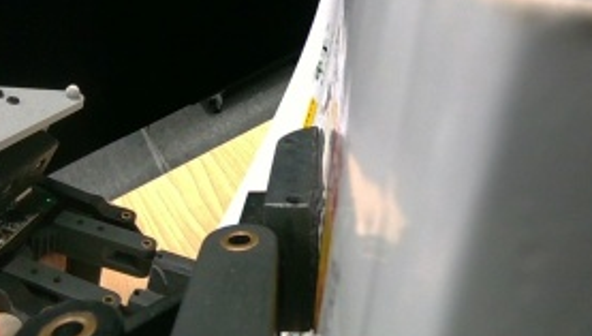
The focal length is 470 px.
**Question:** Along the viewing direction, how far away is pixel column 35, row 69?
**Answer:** 1168 millimetres.

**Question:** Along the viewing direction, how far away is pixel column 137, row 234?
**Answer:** 240 millimetres.

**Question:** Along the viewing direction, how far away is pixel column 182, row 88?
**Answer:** 1418 millimetres.

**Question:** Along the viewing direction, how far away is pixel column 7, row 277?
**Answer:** 196 millimetres.

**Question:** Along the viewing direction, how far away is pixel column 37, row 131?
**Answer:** 208 millimetres.

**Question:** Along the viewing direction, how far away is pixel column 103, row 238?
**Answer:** 231 millimetres.

